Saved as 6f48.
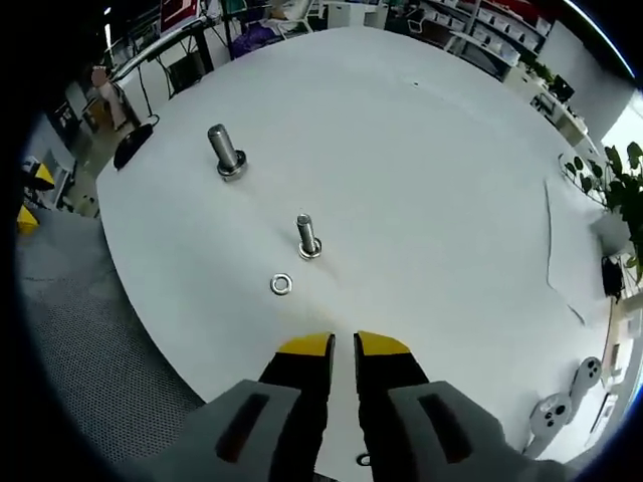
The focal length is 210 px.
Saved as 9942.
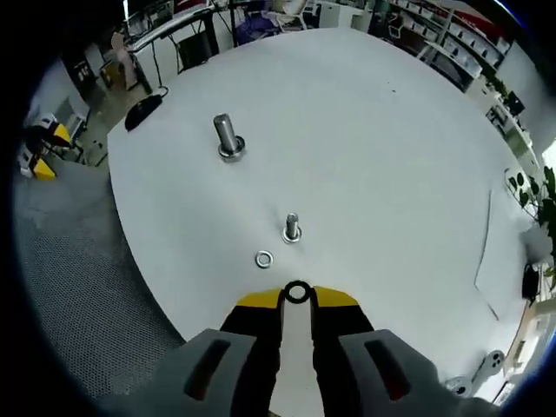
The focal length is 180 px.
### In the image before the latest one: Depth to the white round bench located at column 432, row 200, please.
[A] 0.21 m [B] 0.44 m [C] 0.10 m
[A]

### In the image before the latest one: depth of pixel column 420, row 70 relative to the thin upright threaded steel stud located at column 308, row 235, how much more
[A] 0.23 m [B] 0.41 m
[A]

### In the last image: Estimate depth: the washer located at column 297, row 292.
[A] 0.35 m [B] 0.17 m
[B]

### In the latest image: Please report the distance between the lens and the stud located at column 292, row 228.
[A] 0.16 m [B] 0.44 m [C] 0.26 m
[A]

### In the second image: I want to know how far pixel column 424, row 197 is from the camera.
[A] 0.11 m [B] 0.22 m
[B]

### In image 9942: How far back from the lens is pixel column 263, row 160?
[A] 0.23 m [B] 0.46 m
[A]

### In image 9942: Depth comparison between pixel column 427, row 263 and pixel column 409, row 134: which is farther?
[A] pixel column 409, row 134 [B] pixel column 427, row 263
[A]

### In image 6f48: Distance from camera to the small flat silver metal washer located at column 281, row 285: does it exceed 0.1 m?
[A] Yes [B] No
[A]

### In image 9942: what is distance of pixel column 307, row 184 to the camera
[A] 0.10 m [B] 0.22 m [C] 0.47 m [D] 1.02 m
[B]

